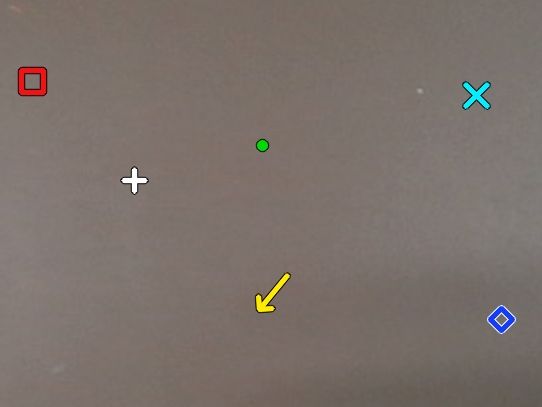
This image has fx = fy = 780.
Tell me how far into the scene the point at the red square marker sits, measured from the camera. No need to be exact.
0.52 metres
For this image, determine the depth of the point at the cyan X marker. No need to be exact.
0.55 metres
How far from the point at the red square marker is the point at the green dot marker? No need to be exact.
0.16 metres
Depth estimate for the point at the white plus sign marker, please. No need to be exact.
0.52 metres
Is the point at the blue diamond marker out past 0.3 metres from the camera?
yes
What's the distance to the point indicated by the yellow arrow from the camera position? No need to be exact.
0.52 metres
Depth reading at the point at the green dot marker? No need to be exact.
0.53 metres
